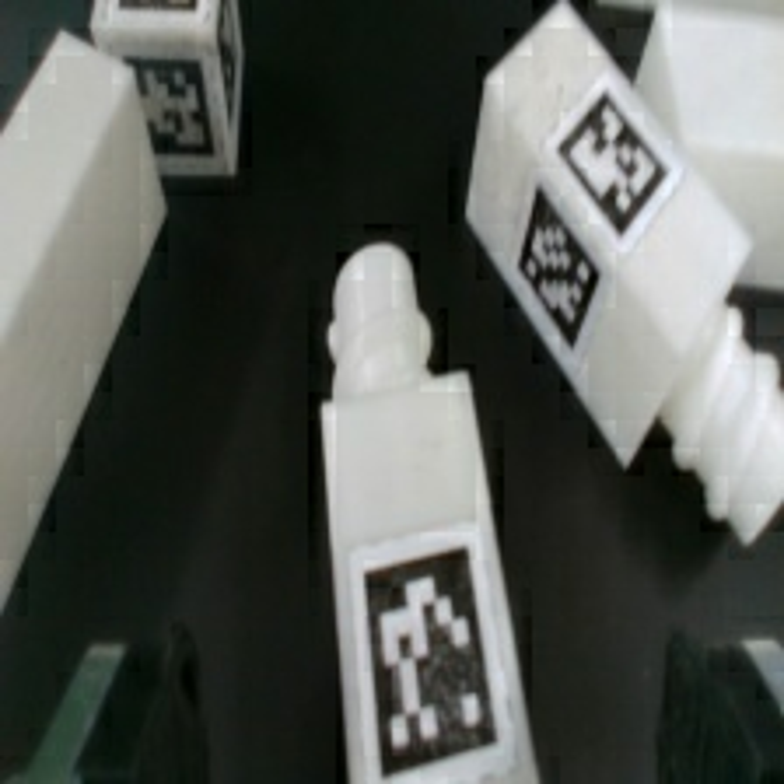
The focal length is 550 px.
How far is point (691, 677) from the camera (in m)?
0.076
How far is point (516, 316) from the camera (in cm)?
15.6
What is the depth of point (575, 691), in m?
0.126
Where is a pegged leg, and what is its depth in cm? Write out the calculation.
Position in the image: (414, 526)
Edges: (334, 531), (493, 508)
Apparent span = √((493 − 334)² + (531 − 508)²) = 161 px
True span ≈ 3.0 cm
Depth = focal length × true span ÷ apparent span = 550 × 3.0 ÷ 161 = 10.2 cm
